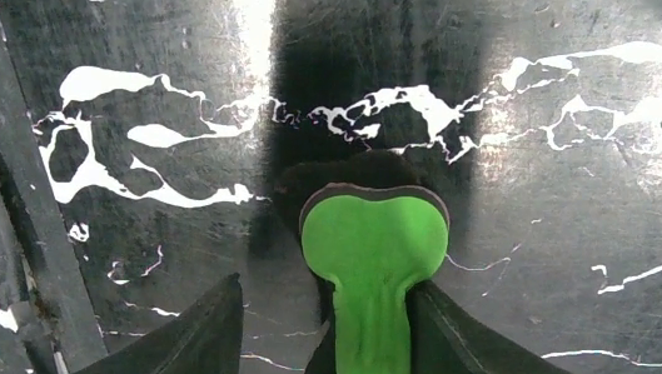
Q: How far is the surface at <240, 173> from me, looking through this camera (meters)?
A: Around 0.148 meters.
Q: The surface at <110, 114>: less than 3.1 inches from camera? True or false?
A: False.
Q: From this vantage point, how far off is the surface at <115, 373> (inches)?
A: About 3.1 inches.
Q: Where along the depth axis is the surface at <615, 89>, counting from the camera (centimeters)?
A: Maybe 12.9 centimeters.
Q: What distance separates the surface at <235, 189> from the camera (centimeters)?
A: It's 15.1 centimeters away.
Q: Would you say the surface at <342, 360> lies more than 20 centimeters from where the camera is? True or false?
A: False.
